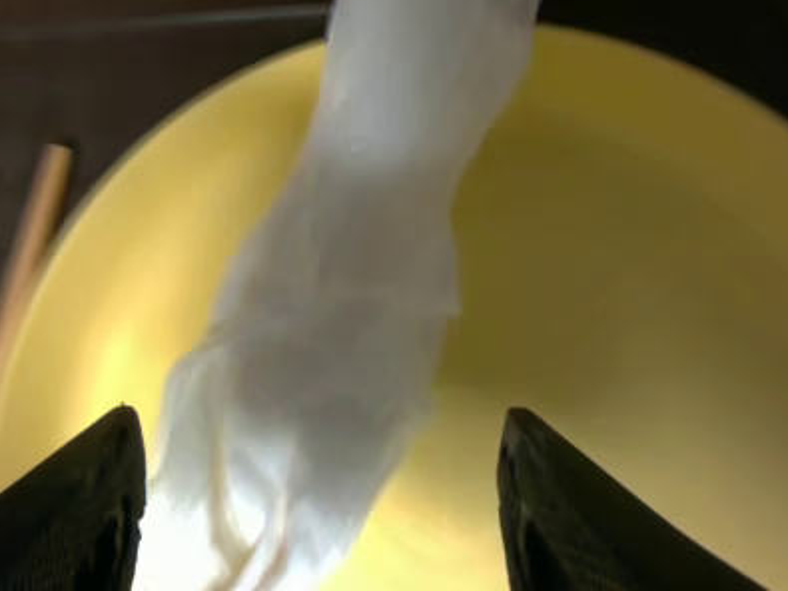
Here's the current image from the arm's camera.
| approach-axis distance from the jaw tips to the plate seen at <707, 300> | 0.040 m |
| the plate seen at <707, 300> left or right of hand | Right |
